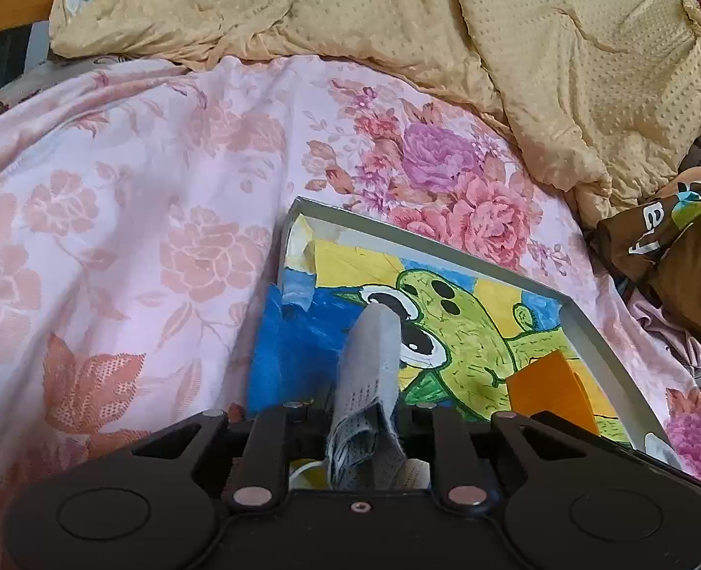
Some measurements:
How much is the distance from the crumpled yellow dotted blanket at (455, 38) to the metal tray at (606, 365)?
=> approx. 54.9 cm
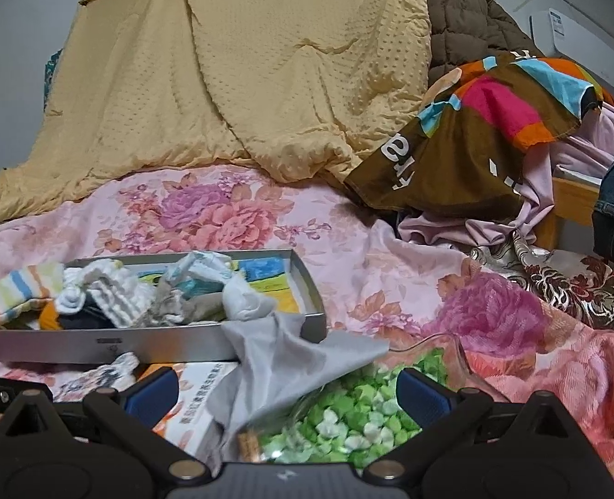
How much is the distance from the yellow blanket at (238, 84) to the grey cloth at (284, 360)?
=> approx. 80.5 cm
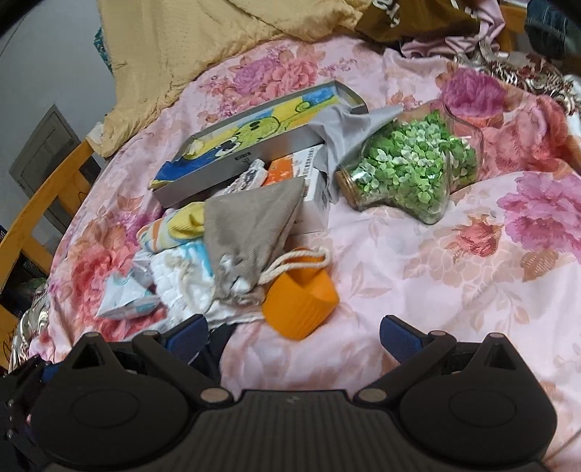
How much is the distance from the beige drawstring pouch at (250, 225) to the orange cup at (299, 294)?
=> approx. 8.5 cm
